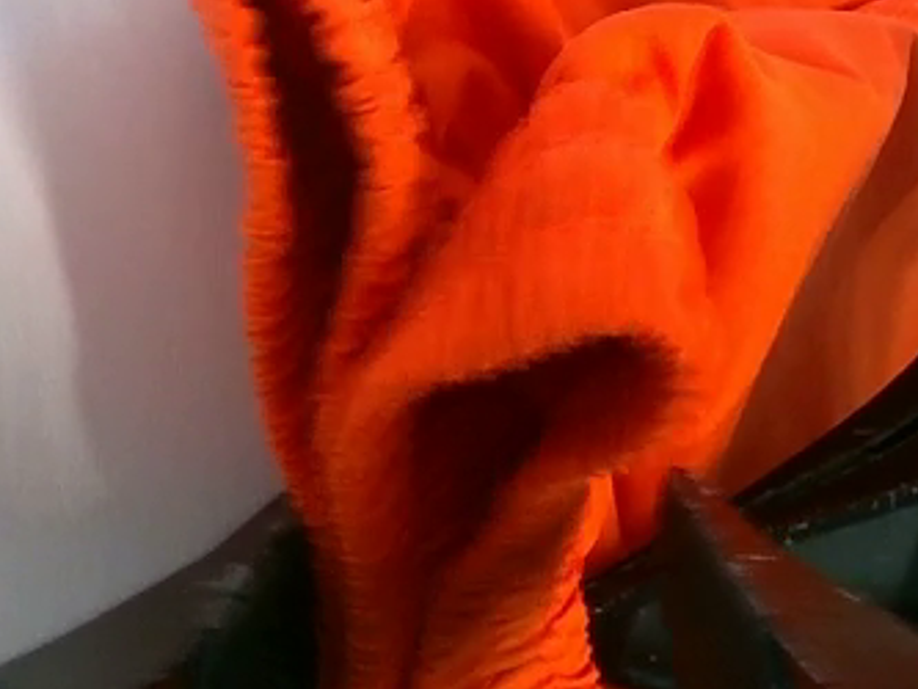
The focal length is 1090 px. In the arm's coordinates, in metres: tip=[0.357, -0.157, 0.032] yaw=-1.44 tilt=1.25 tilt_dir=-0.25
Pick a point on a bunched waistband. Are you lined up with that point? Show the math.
Bunched waistband: at (497, 613)
Where the gripper would land if it went straight down: (488, 493)
Error right in the image: about -0.009 m
Error up in the image: about -0.016 m
Image right, in the arm's axes = (cos(yaw), sin(yaw)) = (cos(-1.44), sin(-1.44)) = (0.130, -0.991)
Image up, in the arm's axes = (-sin(yaw), cos(yaw)) = (0.991, 0.130)
Move = error right * image right + error up * image up = -0.009 * (0.130, -0.991) + (-0.016) * (0.991, 0.130) = (-0.017, 0.007) m
Goal = tip + move = (0.357, -0.157) + (-0.017, 0.007) = (0.340, -0.150) m
Distance to move = sqrt((-0.017)^2 + 0.007^2) = 0.018 m
Lined up (within 0.02 m)? 0.018 < 0.02, so yes
